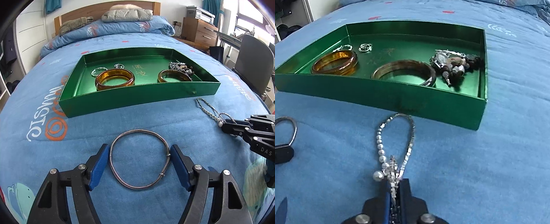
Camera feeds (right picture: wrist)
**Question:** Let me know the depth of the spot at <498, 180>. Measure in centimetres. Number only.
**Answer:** 11.5

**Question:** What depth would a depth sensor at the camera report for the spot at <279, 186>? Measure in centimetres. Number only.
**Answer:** 11.3

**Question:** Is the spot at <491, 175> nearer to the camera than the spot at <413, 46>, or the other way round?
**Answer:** spot at <491, 175>

